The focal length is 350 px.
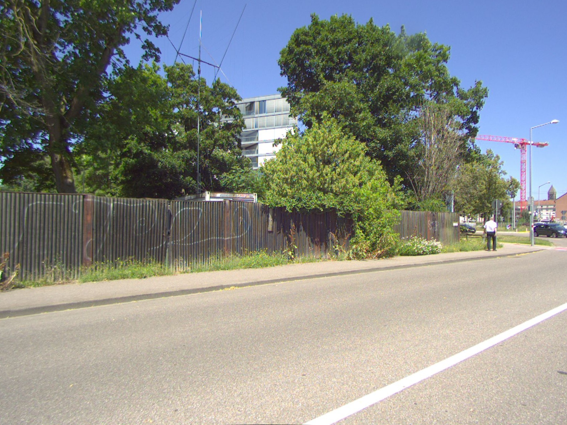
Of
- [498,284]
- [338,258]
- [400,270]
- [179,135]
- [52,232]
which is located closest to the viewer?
[52,232]

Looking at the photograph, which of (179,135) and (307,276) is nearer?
(307,276)

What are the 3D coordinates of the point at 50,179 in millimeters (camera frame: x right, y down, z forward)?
(-13089, -1791, 19124)

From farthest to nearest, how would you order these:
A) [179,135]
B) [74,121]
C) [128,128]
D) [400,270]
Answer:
[179,135] > [128,128] > [74,121] > [400,270]

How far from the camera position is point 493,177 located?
118 ft

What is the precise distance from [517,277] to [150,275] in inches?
391

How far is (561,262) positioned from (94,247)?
1594 centimetres

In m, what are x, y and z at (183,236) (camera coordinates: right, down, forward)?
(-2.94, 0.68, 10.09)

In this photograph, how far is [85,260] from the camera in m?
8.50

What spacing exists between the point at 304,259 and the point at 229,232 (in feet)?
9.87

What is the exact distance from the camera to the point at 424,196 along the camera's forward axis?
2093cm

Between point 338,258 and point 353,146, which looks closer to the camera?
point 338,258

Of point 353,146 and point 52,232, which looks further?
point 353,146

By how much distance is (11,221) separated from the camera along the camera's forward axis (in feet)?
24.9

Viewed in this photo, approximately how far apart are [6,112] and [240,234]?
11089 mm

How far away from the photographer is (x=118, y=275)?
28.3 feet

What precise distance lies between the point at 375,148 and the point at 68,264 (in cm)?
1733

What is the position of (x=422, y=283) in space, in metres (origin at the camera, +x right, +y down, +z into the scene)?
(3.37, 1.65, 8.58)

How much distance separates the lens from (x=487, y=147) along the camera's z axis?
1456 inches

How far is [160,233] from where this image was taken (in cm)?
963

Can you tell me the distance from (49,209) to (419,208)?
16126 mm

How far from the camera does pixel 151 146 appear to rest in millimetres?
30397

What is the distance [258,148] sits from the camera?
79.8m
